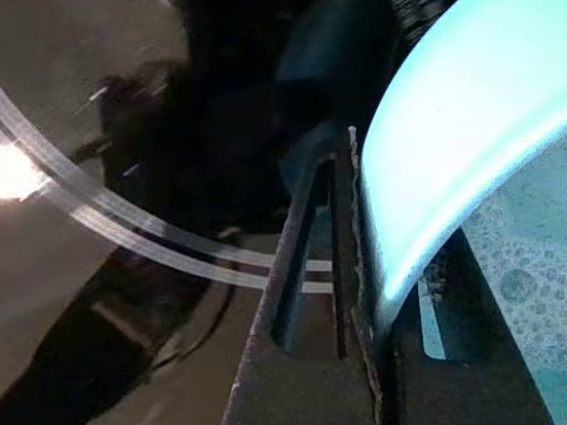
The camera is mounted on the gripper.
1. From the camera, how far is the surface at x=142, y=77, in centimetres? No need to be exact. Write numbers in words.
sixteen centimetres
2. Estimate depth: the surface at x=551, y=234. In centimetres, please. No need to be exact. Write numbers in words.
sixteen centimetres
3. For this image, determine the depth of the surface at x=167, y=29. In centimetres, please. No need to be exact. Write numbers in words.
sixteen centimetres
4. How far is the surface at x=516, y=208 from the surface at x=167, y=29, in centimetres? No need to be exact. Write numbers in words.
nine centimetres
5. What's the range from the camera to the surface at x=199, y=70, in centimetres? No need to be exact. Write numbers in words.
sixteen centimetres
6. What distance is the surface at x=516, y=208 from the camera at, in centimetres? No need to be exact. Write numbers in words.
sixteen centimetres
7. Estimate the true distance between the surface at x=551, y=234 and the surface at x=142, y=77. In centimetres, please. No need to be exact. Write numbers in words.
eleven centimetres
